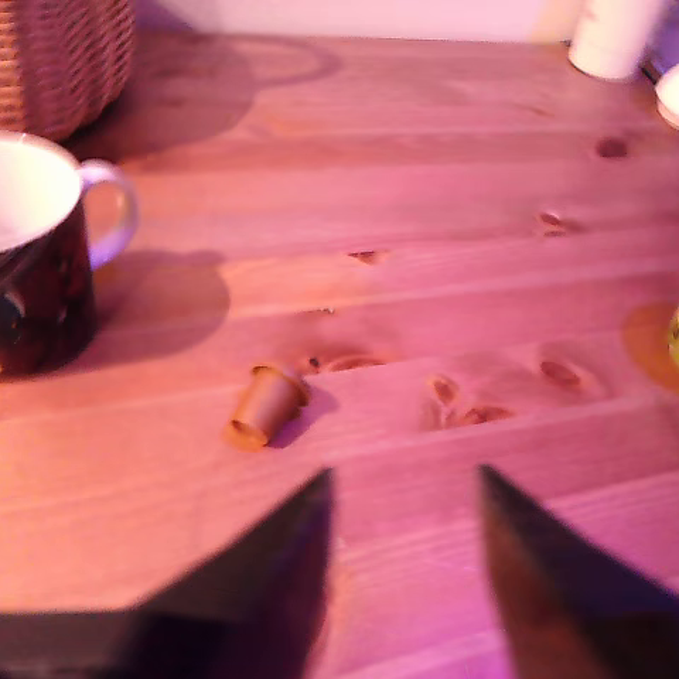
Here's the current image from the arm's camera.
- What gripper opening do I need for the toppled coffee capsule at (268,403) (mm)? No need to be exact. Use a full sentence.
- The real width of the toppled coffee capsule at (268,403) is roughly 24 millimetres.
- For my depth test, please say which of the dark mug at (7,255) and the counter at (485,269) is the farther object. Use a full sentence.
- Of the dark mug at (7,255) and the counter at (485,269), the more distant from the viewpoint is the counter.
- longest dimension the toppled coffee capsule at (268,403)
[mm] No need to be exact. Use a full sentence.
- The span of the toppled coffee capsule at (268,403) along its longest direction is 40 millimetres.
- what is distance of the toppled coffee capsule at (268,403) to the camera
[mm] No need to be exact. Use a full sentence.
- In camera coordinates, the toppled coffee capsule at (268,403) has a depth of 281 millimetres.
